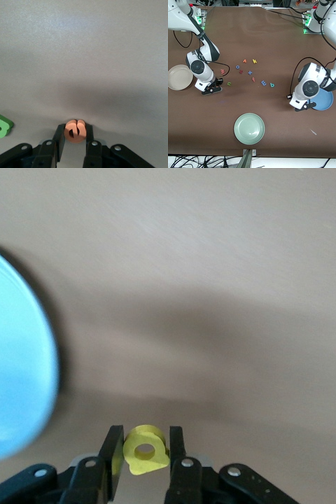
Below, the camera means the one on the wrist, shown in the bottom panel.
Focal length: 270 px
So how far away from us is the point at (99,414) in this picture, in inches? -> approximately 9.4 in
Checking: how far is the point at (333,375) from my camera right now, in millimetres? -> approximately 213 mm
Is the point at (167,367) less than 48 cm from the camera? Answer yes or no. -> yes
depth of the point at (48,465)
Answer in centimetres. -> approximately 11.3 cm
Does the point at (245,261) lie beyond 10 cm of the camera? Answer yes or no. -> yes
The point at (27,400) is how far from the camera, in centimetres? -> approximately 22.9 cm
